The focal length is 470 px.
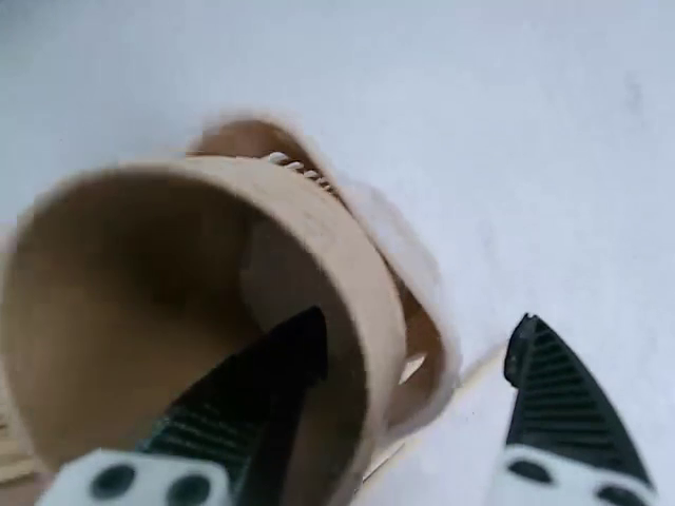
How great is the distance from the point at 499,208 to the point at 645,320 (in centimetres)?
9.0

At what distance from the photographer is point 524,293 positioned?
24.9 cm

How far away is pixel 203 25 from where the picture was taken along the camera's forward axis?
0.974ft

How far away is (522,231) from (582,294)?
4.3 centimetres

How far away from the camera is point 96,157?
1.031ft

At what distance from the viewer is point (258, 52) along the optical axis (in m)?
0.29

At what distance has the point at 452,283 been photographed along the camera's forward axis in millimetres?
258

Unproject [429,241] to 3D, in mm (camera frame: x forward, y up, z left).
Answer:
(262, 6, -44)

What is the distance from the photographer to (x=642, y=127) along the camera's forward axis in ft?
0.79

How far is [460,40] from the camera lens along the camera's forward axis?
0.26 metres

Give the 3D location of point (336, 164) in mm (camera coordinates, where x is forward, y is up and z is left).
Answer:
(274, 51, 8)

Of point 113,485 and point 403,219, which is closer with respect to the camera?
point 113,485

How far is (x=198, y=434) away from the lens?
8.7 centimetres

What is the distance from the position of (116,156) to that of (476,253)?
235 mm

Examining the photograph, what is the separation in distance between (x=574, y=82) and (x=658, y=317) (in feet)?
0.41

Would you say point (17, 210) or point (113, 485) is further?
point (17, 210)

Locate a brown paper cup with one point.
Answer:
(159, 274)

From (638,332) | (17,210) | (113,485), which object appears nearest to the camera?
(113,485)
